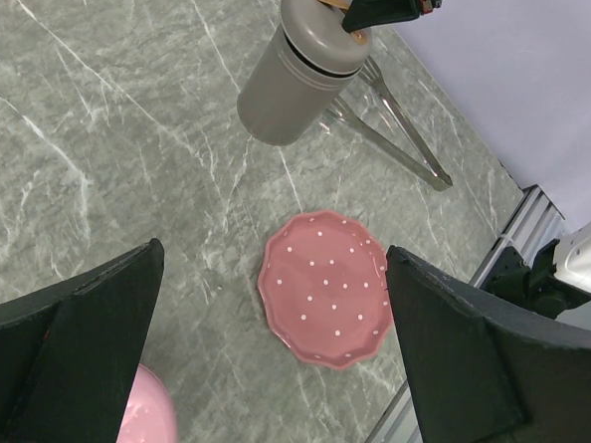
- How distant is the pink plate seen at (x=322, y=276) from the gripper fingertips? Use cm.
= 36.3
